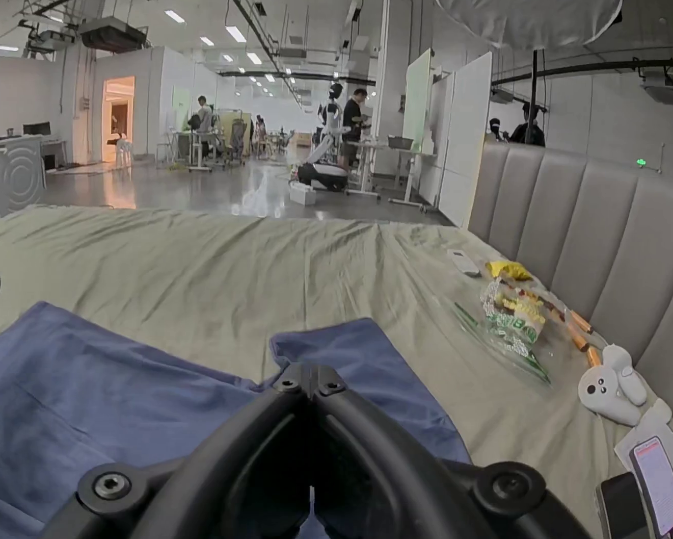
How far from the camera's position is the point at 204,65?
5.681 meters

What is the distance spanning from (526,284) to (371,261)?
40.8 centimetres

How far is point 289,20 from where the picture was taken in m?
5.594

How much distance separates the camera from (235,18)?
16.034ft

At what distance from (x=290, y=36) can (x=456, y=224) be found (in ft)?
22.786

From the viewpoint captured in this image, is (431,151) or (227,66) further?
(227,66)

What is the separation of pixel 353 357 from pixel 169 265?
431 millimetres

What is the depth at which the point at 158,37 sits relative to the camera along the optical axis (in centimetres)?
471.0

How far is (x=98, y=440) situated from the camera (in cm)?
19.4

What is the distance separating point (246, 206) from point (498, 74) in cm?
924.1

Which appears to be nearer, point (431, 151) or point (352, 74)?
point (431, 151)

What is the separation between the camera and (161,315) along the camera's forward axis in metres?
0.401

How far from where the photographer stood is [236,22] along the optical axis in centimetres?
502.5

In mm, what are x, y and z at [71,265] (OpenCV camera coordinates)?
(-587, 8, 463)

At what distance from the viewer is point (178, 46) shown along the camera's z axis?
519.0 centimetres

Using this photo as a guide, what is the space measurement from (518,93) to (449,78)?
21.768ft

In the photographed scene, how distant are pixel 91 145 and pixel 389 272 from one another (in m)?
8.223

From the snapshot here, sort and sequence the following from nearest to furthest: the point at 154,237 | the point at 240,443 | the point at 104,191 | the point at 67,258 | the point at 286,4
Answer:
the point at 240,443, the point at 67,258, the point at 154,237, the point at 104,191, the point at 286,4

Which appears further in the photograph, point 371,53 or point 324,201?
point 371,53

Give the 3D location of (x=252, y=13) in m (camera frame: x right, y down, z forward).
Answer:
(-1.994, -6.387, 5.087)

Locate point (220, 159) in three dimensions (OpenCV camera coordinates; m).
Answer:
(-2.479, -2.350, 5.575)

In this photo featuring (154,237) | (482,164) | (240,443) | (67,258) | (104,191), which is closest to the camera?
(240,443)

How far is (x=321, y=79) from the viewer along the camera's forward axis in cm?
619.0
